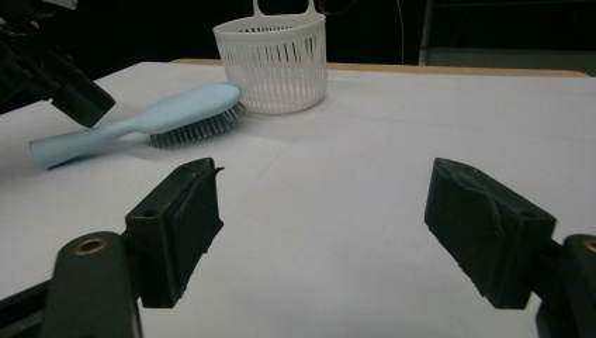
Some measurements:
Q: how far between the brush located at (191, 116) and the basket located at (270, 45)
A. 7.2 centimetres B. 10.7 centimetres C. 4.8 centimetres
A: B
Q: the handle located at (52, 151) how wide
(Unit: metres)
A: 0.024 metres
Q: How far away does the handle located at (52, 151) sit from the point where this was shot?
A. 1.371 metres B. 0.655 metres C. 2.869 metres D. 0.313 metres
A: D
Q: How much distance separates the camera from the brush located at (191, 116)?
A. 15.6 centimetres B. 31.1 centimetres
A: B
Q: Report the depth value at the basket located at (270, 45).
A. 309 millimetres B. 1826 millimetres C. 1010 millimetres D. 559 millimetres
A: A
